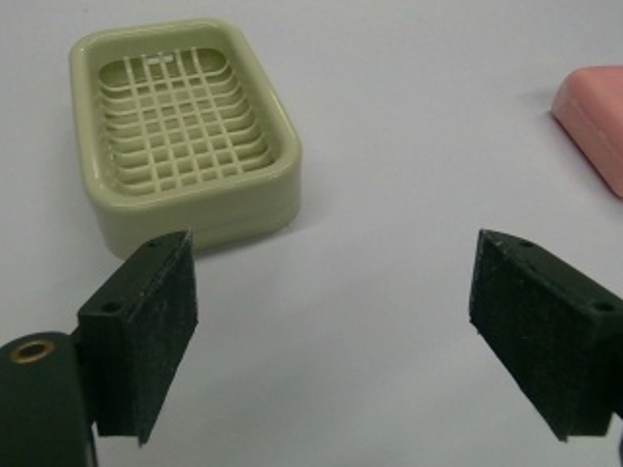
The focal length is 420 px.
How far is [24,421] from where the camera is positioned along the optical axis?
0.049 m

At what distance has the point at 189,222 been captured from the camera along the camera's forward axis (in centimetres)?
15.7

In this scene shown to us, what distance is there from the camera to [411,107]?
0.789 ft

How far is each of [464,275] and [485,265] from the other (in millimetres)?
88

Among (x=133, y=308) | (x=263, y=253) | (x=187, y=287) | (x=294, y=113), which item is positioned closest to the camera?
(x=133, y=308)

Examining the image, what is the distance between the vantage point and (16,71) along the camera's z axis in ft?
0.748

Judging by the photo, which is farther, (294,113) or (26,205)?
(294,113)

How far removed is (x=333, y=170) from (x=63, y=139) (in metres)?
0.135

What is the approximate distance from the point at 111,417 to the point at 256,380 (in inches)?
3.18

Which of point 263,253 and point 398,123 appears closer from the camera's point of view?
point 263,253

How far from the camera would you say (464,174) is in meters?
0.213

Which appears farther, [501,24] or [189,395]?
[501,24]

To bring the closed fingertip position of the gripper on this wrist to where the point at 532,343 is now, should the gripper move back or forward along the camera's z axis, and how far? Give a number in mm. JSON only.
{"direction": "back", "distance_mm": 32}

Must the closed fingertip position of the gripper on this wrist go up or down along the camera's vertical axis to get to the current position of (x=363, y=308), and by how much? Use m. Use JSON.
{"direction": "down", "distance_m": 0.023}

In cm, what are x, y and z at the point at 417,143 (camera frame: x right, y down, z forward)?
(5.5, -4.7, 22.3)

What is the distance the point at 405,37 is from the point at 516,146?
0.362 feet

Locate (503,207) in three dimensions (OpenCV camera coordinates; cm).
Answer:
(9.0, -1.2, 20.3)

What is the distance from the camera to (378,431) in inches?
5.46

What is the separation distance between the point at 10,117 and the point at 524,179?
0.263m

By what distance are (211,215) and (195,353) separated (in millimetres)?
51

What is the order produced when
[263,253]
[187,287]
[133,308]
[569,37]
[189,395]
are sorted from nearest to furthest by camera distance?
[133,308]
[187,287]
[189,395]
[263,253]
[569,37]

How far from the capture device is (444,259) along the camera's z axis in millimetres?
181

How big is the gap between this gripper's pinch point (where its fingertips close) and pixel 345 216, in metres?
0.079

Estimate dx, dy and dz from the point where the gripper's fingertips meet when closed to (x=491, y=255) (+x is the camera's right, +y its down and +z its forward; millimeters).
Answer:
(34, -2, -21)

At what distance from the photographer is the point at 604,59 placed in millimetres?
288

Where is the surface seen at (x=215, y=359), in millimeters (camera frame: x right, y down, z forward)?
(-34, 44, 147)

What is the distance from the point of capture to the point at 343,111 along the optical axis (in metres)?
0.233
